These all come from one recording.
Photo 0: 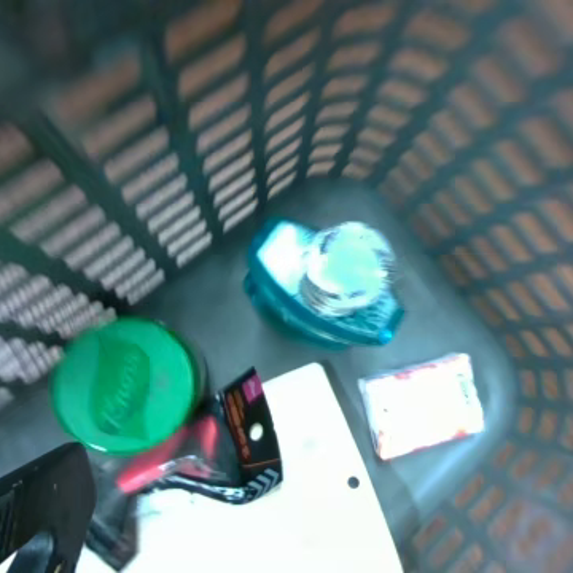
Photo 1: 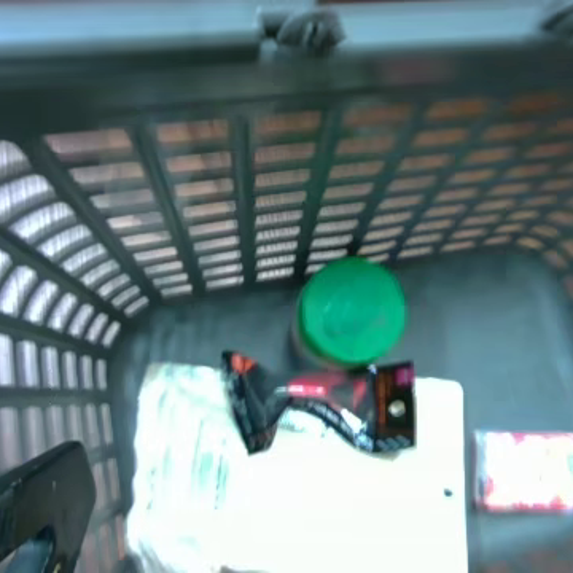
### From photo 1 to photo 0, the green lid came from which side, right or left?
Right

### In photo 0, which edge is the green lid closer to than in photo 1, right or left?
Left

